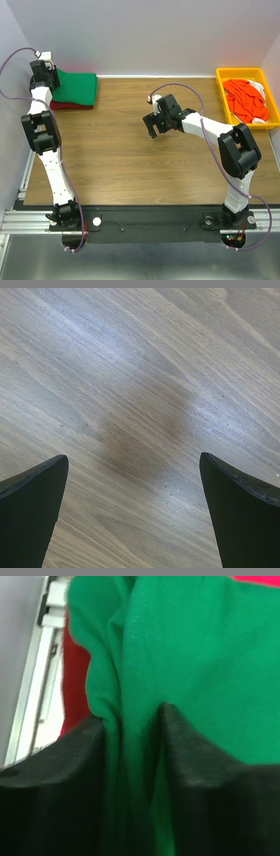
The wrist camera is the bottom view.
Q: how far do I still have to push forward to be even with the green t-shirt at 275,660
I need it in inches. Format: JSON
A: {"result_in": 1.8}
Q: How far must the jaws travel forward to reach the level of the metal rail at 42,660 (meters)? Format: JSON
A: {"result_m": 0.092}
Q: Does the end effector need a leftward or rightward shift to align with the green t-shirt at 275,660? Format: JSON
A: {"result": "right"}
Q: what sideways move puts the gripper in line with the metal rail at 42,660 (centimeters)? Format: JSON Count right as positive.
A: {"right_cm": -8.0}
